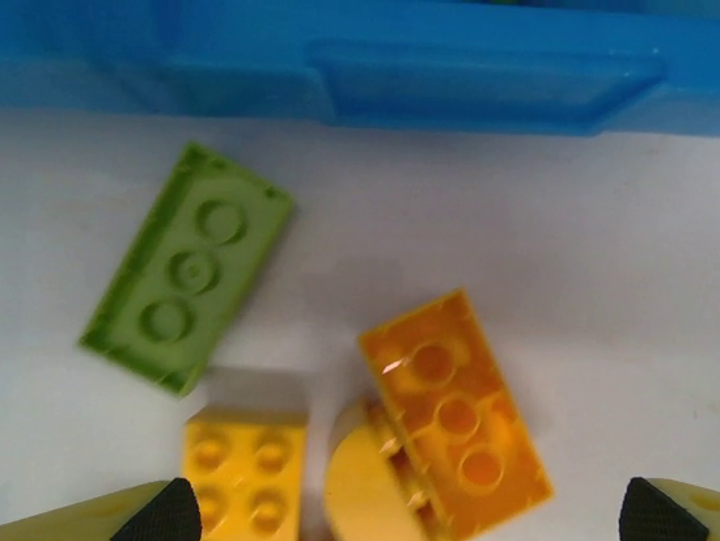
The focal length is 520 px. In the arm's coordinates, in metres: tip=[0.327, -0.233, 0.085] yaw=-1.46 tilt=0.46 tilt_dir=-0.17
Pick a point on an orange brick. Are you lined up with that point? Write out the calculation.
Orange brick: pixel (454, 413)
Where the gripper would land: (389, 453)
Error right in the image ≈ 0.019 m
Error up in the image ≈ 0.008 m
Image right, in the arm's axes = (cos(yaw), sin(yaw)) = (cos(-1.46), sin(-1.46)) = (0.111, -0.994)
Image up, in the arm's axes = (-sin(yaw), cos(yaw)) = (0.994, 0.111)
Move = error right × image right + error up × image up = 0.019 × (0.111, -0.994) + 0.008 × (0.994, 0.111) = (0.010, -0.018) m
New position = tip + move = (0.327, -0.233) + (0.010, -0.018) = (0.337, -0.251) m
Distance to move = √(0.010² + (-0.018)²) = 0.021 m
Lined up (within 0.02 m)? 0.021 ≥ 0.02, so no
